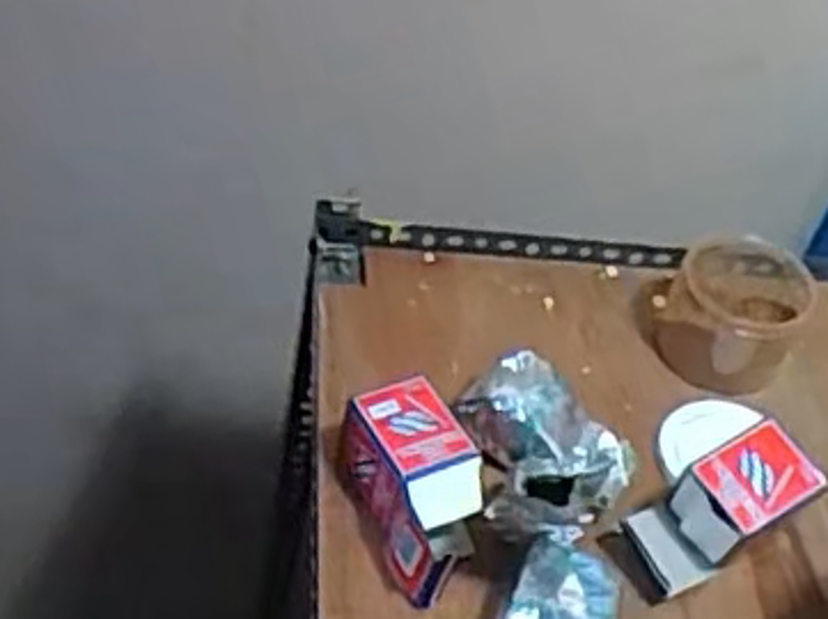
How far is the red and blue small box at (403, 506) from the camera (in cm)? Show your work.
Edge pixels: (350, 399), (438, 597)
Real size: about 12.6 cm
Size in the image = sqrt((438 - 350)^2 + (597 - 399)^2) = 217 px
Focal length: about 1310 px
Distance = focal length * real size / size in the image = 1310 * 12.6 / 217 = 76.1 cm
